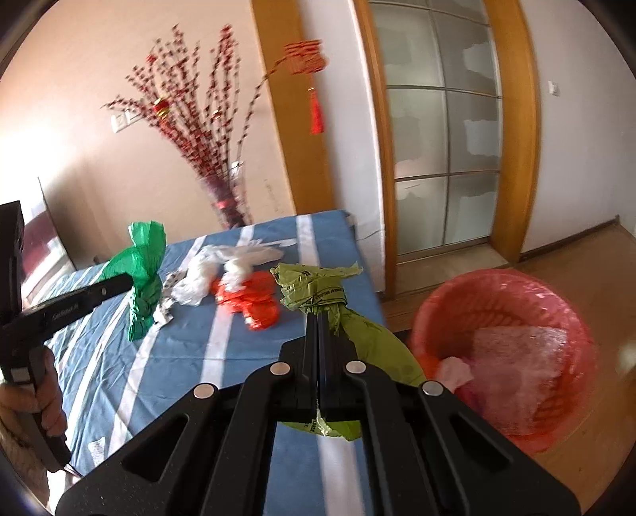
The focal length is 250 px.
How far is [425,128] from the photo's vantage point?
3.503 ft

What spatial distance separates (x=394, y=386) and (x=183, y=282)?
381mm

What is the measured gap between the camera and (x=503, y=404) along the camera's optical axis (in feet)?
0.742

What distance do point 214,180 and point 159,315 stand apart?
352 millimetres

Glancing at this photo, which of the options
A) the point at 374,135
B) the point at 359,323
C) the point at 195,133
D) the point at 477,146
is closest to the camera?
the point at 359,323

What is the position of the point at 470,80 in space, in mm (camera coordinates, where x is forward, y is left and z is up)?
(895, -860, 999)

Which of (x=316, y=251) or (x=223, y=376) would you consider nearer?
(x=223, y=376)

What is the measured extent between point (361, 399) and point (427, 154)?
1.374m

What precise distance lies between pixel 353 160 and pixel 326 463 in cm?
91.3

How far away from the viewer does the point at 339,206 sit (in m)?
0.977

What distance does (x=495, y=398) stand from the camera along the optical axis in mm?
244

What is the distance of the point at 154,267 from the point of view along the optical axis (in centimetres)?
21.9

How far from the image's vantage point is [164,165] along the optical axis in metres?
0.794

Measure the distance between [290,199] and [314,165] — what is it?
0.539ft

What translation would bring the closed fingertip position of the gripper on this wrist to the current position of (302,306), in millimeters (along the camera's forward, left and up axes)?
(4, 9, 10)

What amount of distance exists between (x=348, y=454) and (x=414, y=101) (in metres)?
1.354

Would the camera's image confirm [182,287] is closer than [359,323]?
No

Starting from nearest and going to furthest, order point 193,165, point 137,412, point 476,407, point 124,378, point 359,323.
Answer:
point 359,323, point 137,412, point 124,378, point 476,407, point 193,165

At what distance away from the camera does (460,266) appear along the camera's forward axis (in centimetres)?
138.5

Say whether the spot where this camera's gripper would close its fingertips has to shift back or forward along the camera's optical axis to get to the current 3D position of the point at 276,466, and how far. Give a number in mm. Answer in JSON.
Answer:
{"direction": "forward", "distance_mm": 24}

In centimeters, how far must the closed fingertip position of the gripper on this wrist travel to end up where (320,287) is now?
2.2

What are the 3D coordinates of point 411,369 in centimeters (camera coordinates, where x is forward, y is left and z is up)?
(11.1, -4.9, -5.8)

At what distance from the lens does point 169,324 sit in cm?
32.3

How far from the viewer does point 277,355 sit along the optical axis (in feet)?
0.854

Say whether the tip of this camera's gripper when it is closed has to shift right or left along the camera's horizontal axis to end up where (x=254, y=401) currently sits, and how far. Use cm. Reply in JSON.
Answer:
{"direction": "left", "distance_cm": 1.9}

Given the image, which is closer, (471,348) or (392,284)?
(471,348)

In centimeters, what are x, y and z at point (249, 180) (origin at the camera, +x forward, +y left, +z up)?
(87.8, 26.0, 29.8)
